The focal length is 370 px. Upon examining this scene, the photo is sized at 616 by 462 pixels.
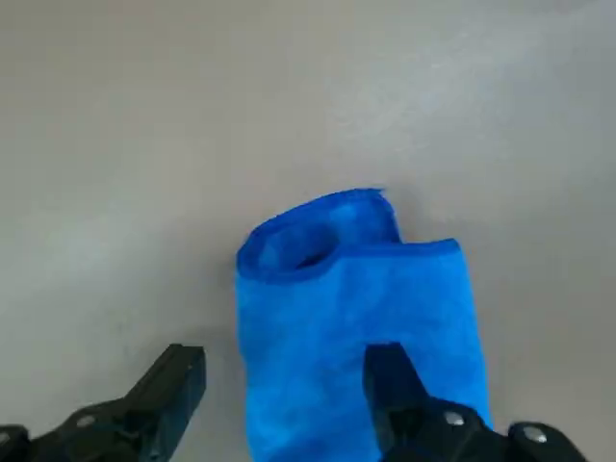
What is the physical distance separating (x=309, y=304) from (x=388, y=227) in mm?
51

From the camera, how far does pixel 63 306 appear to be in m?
0.200

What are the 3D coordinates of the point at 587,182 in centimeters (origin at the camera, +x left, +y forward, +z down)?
(-13.4, 17.9, -2.6)

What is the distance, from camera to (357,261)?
0.156 metres

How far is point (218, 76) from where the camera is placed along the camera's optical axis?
18.1 centimetres

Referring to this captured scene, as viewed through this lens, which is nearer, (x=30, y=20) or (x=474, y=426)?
(x=474, y=426)

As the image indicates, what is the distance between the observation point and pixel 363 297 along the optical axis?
0.521 feet

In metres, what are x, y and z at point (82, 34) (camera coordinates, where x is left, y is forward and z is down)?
(0.113, 0.182, -0.099)

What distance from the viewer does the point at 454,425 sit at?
8.6 cm

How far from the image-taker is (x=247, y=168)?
7.32 inches

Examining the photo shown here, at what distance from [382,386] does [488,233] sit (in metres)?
0.113

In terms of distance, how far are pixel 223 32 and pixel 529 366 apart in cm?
22.8

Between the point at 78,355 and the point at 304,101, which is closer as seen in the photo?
the point at 304,101

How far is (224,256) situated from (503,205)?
0.466 feet

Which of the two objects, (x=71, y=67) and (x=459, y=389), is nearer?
(x=459, y=389)

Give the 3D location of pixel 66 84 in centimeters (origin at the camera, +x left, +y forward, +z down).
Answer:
(12.2, 18.5, -7.6)

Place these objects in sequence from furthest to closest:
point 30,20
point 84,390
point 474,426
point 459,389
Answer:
point 84,390 > point 30,20 > point 459,389 > point 474,426

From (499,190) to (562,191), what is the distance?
3.1 cm

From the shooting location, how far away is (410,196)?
0.603 feet

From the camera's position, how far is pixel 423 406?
0.308 feet

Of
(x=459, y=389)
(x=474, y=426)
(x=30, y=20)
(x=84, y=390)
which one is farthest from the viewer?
(x=84, y=390)

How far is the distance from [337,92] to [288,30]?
0.124 feet

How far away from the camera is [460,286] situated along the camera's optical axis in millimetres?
158
